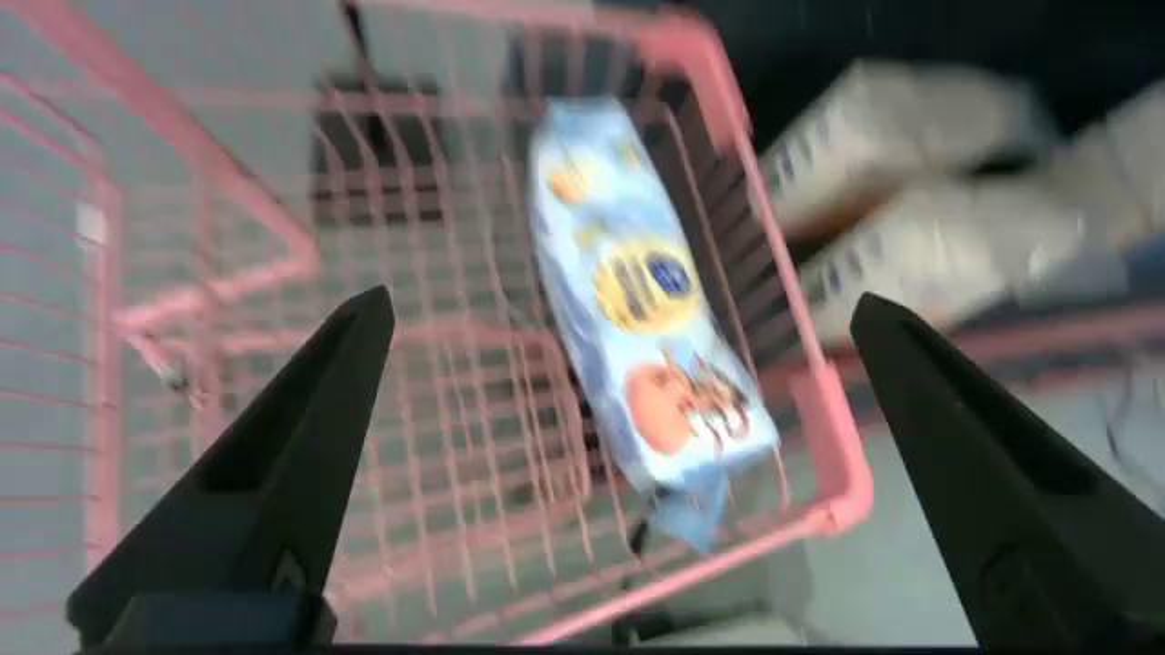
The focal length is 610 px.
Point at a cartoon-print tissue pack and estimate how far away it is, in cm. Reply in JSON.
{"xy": [668, 388], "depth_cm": 30.8}
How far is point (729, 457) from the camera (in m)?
0.307
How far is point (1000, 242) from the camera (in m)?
0.453
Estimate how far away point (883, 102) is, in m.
0.462
